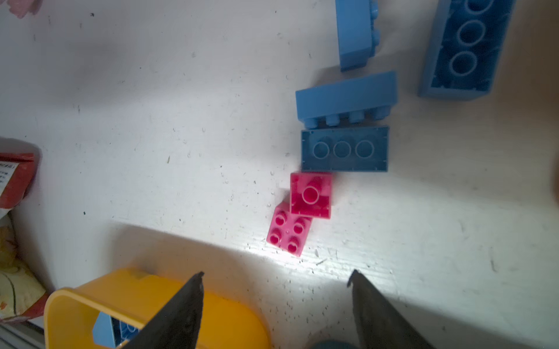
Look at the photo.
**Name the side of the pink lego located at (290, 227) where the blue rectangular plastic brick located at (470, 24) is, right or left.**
right

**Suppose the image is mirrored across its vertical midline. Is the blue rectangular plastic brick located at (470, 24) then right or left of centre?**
left

